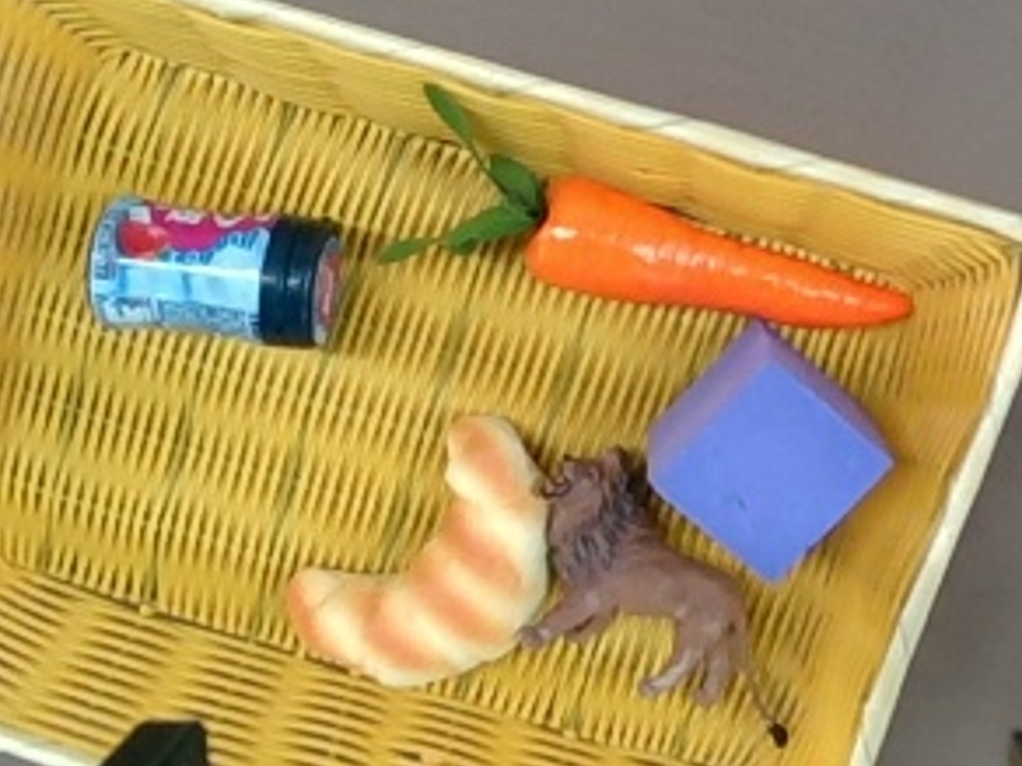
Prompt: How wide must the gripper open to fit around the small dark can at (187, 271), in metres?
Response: roughly 0.040 m

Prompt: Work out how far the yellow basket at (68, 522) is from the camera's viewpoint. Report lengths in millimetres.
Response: Depth: 530 mm.

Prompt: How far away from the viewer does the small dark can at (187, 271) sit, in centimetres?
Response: It's roughly 46.5 cm from the lens.

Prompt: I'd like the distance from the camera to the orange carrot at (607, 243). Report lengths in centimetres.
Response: About 48.1 cm.

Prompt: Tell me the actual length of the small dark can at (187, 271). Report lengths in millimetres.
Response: Approximately 83 mm.

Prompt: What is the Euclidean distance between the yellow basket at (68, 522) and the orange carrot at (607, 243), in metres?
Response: Best guess: 0.247 m.

